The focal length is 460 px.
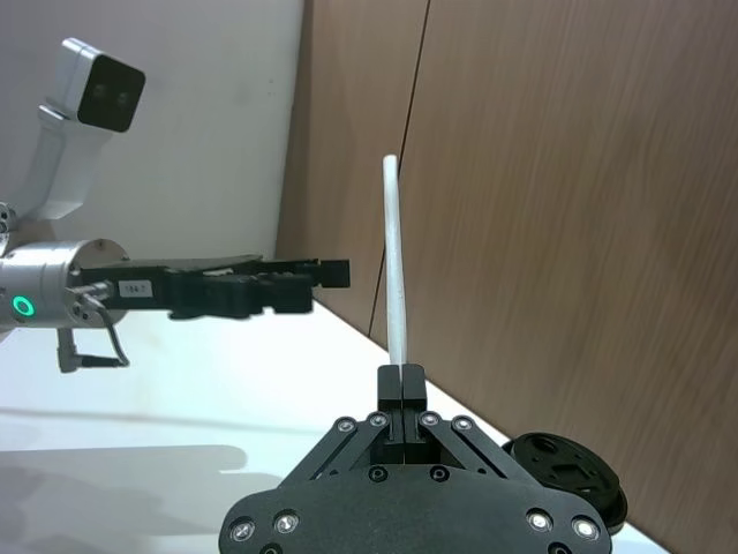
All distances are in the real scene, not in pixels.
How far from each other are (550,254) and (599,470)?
0.23 meters

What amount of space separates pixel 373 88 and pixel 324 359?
417 millimetres

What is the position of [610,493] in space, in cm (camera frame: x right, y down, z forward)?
(15.5, 14.0, 29.1)

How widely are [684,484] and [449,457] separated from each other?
1.274 ft

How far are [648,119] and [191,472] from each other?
512 mm

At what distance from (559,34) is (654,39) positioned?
0.10m

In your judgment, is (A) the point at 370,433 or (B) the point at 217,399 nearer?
(A) the point at 370,433

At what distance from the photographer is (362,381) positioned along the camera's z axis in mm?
603

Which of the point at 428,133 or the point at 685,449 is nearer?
the point at 685,449

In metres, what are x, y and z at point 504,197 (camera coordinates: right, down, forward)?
(0.154, -0.091, 0.523)

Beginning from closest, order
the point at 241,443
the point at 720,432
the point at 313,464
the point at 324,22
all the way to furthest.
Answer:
the point at 313,464
the point at 720,432
the point at 241,443
the point at 324,22

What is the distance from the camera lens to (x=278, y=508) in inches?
3.79

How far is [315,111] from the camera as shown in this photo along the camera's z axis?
834 millimetres

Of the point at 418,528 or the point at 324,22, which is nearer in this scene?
the point at 418,528

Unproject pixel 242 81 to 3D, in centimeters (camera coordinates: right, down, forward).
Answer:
(-23.2, -35.4, 81.5)

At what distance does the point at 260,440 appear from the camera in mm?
455

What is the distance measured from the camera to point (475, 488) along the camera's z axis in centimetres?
10.0

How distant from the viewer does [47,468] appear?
38.2 centimetres

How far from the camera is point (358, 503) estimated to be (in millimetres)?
97

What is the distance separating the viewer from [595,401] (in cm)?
45.1

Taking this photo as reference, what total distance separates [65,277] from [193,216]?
24.76 inches

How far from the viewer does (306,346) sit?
0.66 metres

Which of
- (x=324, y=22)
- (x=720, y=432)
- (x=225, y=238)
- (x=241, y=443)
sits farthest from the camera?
(x=225, y=238)
